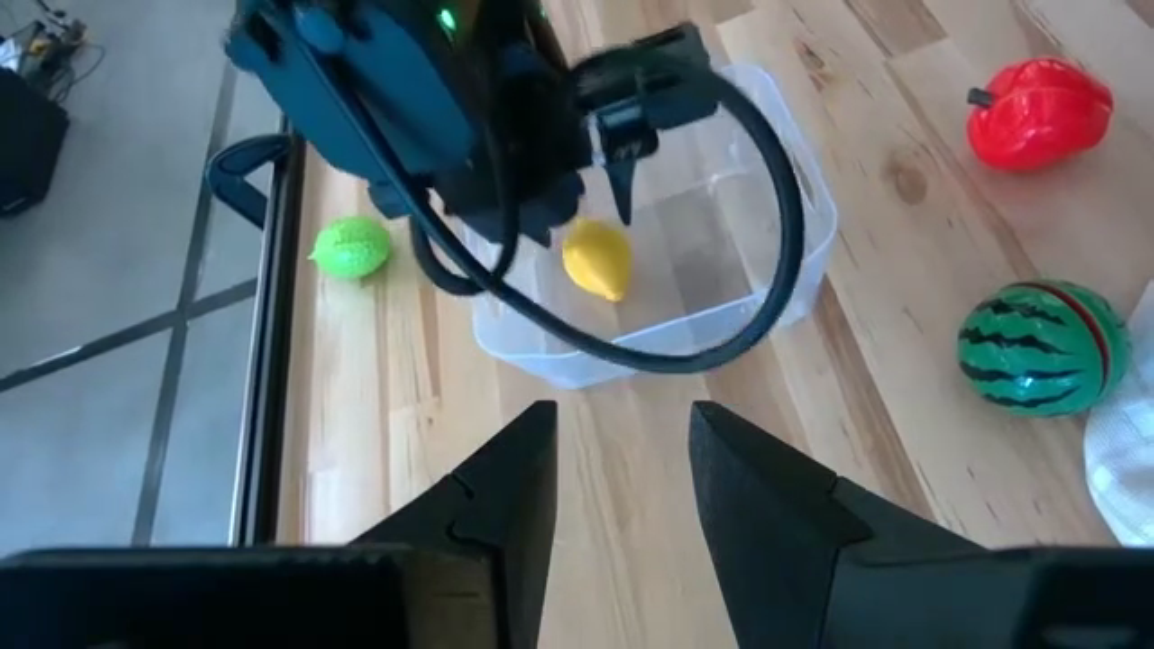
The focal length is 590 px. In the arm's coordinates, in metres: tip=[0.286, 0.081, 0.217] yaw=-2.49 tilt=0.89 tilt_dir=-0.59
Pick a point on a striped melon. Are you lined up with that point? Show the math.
Striped melon: at (1043, 339)
Where the gripper would land if it went straight down: (765, 557)
Offset right in the picture ≈ 0.132 m
Offset up in the picture ≈ 0.078 m
Picture right, in the arm's axes = (cos(yaw), sin(yaw)) = (cos(-2.49), sin(-2.49)) = (-0.795, -0.606)
Picture up, in the arm's axes = (-sin(yaw), cos(yaw)) = (0.606, -0.795)
Move = offset right · picture right + offset up · picture up = 0.132 · (-0.795, -0.606) + 0.078 · (0.606, -0.795) = (-0.058, -0.142) m
New position = tip + move = (0.286, 0.081) + (-0.058, -0.142) = (0.228, -0.061) m
Length of the move = √((-0.058)² + (-0.142)²) = 0.153 m
Lined up (within 0.02 m)? 0.153 ≥ 0.02, so no
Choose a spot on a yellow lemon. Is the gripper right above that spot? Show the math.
Yellow lemon: at (595, 249)
Where the gripper would land if it went straight down: (765, 557)
Offset right in the picture ≈ -0.076 m
Offset up in the picture ≈ 0.187 m
Picture right, in the arm's axes = (cos(yaw), sin(yaw)) = (cos(-2.49), sin(-2.49)) = (-0.795, -0.606)
Picture up, in the arm's axes = (-sin(yaw), cos(yaw)) = (0.606, -0.795)
Move = offset right · picture right + offset up · picture up = -0.076 · (-0.795, -0.606) + 0.187 · (0.606, -0.795) = (0.174, -0.103) m
New position = tip + move = (0.286, 0.081) + (0.174, -0.103) = (0.460, -0.022) m
Length of the move = √(0.174² + (-0.103)²) = 0.202 m
Lined up (within 0.02 m)? 0.202 ≥ 0.02, so no
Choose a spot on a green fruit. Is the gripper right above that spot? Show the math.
Green fruit: at (354, 244)
Where the gripper would land if it went straight down: (765, 557)
Offset right in the picture ≈ -0.270 m
Offset up in the picture ≈ 0.233 m
Picture right, in the arm's axes = (cos(yaw), sin(yaw)) = (cos(-2.49), sin(-2.49)) = (-0.795, -0.606)
Picture up, in the arm's axes = (-sin(yaw), cos(yaw)) = (0.606, -0.795)
Move = offset right · picture right + offset up · picture up = -0.270 · (-0.795, -0.606) + 0.233 · (0.606, -0.795) = (0.356, -0.022) m
New position = tip + move = (0.286, 0.081) + (0.356, -0.022) = (0.642, 0.059) m
Length of the move = √(0.356² + (-0.022)²) = 0.357 m
Lined up (within 0.02 m)? 0.357 ≥ 0.02, so no
